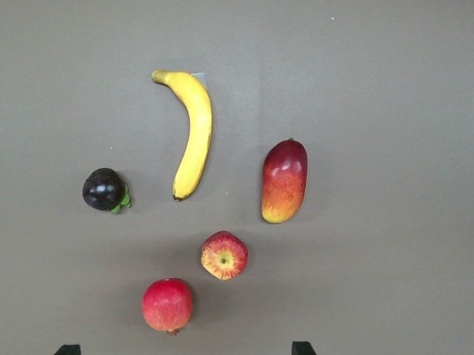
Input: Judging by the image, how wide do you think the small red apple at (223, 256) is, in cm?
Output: Somewhere near 6.7 cm.
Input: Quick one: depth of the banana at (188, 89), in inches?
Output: About 19.5 in.
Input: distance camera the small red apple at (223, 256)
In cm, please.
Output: The camera is 50.8 cm from the small red apple at (223, 256).
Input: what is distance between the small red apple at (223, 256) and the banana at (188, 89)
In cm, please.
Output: Straight line: 24.0 cm.
